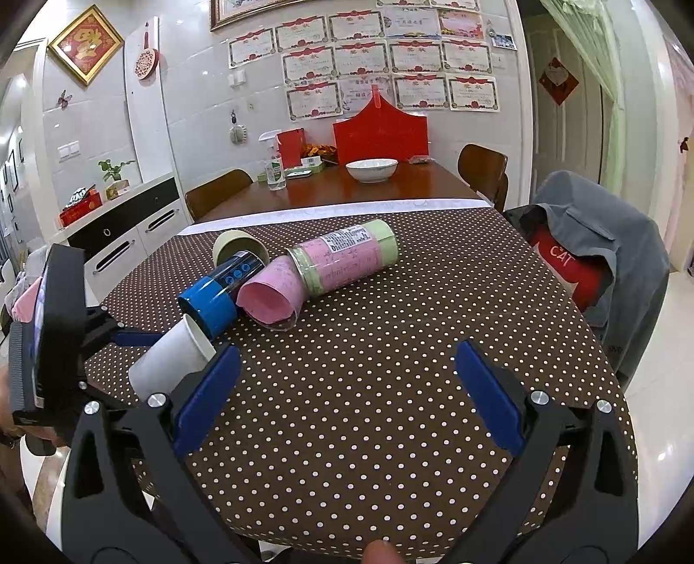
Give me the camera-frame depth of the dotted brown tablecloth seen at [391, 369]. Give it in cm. approx. 22.7 cm
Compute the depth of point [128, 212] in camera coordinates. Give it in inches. approx. 40.7 in
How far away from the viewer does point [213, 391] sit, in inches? approx. 3.2 in
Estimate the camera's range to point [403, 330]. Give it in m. approx. 0.267 m
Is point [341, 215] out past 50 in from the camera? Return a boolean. false
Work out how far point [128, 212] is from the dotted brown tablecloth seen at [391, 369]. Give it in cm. approx. 149.5 cm
